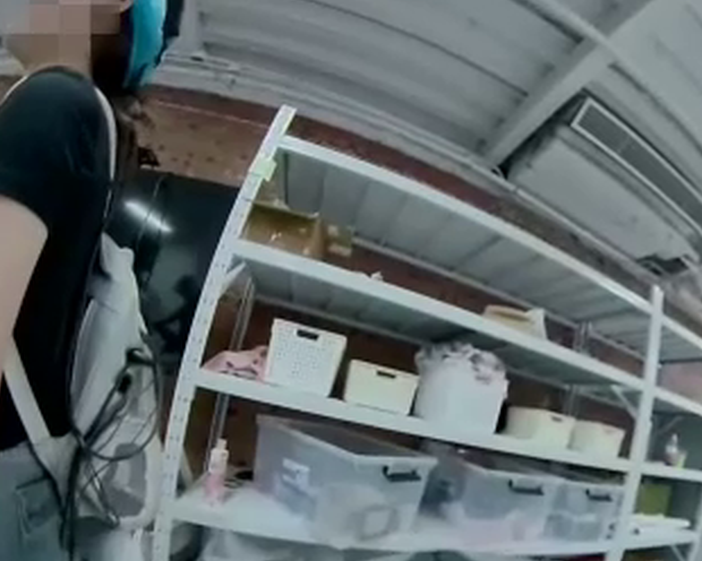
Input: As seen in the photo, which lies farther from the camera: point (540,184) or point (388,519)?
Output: Point (540,184).
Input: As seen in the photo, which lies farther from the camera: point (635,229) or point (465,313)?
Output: Point (635,229).
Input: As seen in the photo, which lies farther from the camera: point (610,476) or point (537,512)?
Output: Point (610,476).
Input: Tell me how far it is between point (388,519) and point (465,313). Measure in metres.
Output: 0.76 m
